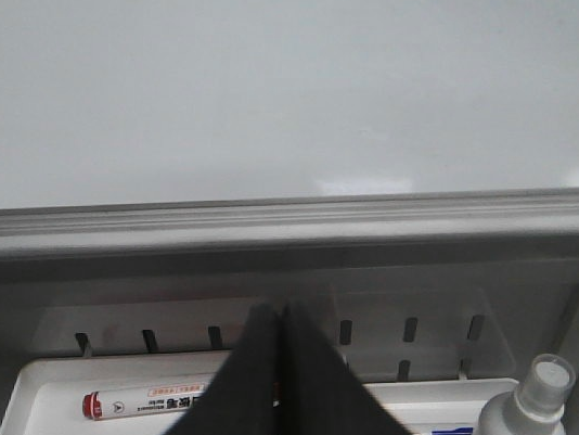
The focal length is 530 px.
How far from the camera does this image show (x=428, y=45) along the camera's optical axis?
0.235 m

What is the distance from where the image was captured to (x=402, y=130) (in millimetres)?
235

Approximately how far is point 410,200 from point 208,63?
0.353ft

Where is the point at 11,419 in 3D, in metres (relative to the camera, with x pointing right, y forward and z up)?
(-0.158, 0.307, -0.114)

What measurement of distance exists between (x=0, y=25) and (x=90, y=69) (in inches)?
1.68

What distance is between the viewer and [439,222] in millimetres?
234

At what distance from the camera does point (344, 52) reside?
9.20 inches

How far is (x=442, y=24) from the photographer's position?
0.770 ft

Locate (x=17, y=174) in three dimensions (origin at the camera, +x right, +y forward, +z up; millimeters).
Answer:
(-117, 229, 19)

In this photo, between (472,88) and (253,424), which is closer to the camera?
(253,424)

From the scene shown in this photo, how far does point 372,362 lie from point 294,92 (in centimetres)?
19.8

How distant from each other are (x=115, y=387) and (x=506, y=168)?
26.4 centimetres

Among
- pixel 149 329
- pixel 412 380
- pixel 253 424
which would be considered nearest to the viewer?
pixel 253 424

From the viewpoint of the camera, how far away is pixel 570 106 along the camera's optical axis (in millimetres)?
237

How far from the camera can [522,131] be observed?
9.31 inches

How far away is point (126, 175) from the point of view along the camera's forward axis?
23.0 centimetres

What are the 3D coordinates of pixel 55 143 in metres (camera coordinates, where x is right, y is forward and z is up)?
(-0.101, 0.229, 0.032)

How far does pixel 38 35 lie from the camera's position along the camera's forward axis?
9.00 inches

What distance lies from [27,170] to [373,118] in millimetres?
152

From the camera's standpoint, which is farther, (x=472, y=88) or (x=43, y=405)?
(x=43, y=405)

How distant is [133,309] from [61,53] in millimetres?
146

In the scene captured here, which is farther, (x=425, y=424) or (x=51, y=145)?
(x=425, y=424)

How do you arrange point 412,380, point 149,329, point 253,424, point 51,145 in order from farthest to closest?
point 412,380
point 149,329
point 51,145
point 253,424
